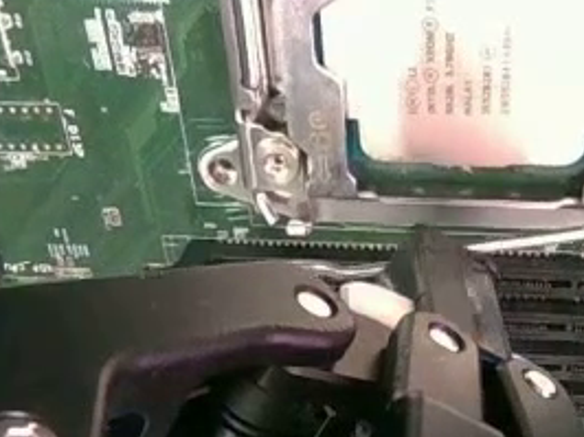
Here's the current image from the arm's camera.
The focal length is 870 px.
1. Tell me how far into the scene pixel (x=172, y=178) sits, measured from the camera. Roughly is fine.
18 cm
2. Give the 3D distance separating pixel (x=284, y=365) and pixel (x=172, y=178). Roughly is fine.
8 cm
3. So how far away from us is pixel (x=301, y=339) in this picture? Roughly is fine.
10 cm
4. Pixel (x=273, y=196) vs pixel (x=284, y=365), which is nearer the lens?
Pixel (x=284, y=365)
5. Pixel (x=293, y=198) vs pixel (x=73, y=249): is the first one nearer the camera? Write 1 for yes and 0 for no.
1
6. Distance of pixel (x=435, y=378) relative to pixel (x=73, y=249)? Roughly is fine.
11 cm
7. What is the depth value of pixel (x=435, y=378)? Roughly is fine.
11 cm
8. Pixel (x=301, y=339) to pixel (x=273, y=196), how far? Roughly is fine.
6 cm
